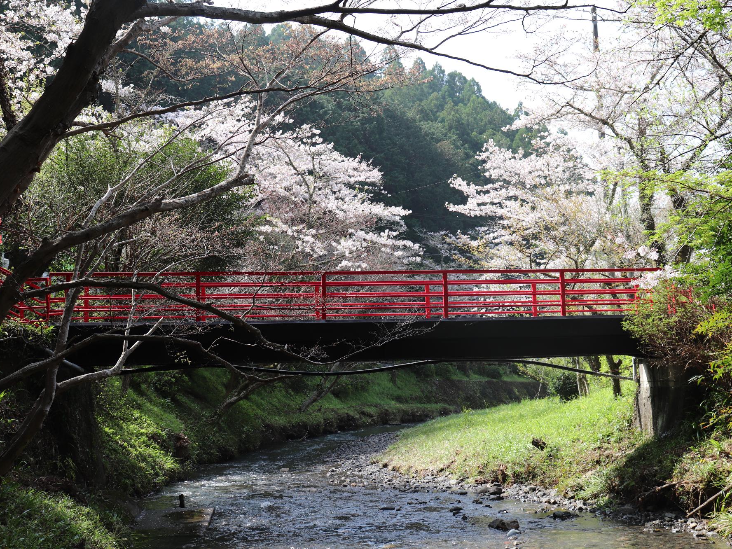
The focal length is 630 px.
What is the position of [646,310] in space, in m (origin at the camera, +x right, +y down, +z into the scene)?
(5.26, 0.68, 11.62)

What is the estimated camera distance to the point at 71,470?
422 inches

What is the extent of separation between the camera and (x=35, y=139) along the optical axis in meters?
4.79

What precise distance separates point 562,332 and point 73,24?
13.5 metres

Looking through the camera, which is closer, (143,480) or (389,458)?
(143,480)

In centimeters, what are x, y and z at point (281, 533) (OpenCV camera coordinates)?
(-150, 464, 1127)

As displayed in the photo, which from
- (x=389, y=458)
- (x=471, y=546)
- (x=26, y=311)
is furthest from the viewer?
(x=389, y=458)

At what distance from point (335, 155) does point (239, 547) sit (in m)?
16.7

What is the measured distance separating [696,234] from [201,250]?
11173 millimetres

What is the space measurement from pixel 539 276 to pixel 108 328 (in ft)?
57.0

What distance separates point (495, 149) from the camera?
22.7 meters

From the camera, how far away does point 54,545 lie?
7632 mm

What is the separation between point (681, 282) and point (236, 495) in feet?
35.3

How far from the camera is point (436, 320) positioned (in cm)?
1188

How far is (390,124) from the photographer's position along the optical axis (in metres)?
44.3

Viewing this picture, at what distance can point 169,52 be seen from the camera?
38.2ft

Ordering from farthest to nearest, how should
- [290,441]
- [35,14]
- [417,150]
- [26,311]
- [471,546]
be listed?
[417,150] > [290,441] > [35,14] > [26,311] > [471,546]

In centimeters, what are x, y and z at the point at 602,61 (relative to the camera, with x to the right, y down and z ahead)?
(552, -497, 1448)

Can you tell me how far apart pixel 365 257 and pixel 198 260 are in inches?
321

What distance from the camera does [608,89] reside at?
47.8ft

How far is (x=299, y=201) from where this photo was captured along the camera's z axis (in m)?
23.0

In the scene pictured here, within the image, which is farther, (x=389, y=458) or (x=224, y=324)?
(x=389, y=458)

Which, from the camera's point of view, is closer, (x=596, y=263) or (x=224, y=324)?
(x=224, y=324)
